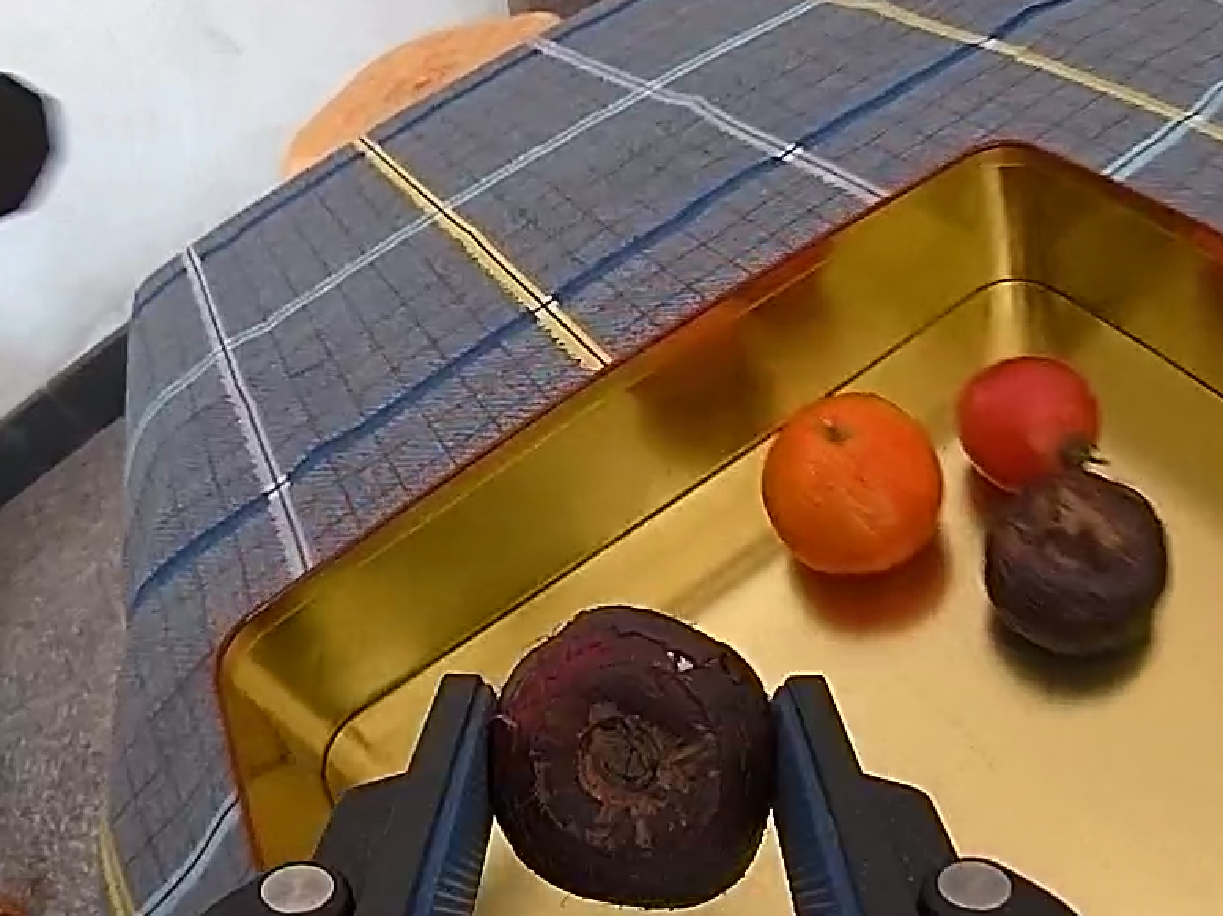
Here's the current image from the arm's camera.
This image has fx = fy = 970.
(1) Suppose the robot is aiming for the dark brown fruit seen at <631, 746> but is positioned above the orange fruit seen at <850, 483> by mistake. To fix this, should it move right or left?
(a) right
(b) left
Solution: b
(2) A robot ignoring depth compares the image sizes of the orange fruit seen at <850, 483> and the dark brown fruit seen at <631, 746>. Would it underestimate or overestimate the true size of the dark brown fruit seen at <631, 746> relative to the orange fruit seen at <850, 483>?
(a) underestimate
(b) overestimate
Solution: b
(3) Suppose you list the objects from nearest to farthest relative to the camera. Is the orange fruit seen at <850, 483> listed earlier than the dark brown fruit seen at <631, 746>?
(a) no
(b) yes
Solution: a
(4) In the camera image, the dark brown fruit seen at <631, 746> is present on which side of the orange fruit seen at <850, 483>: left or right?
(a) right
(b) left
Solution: b
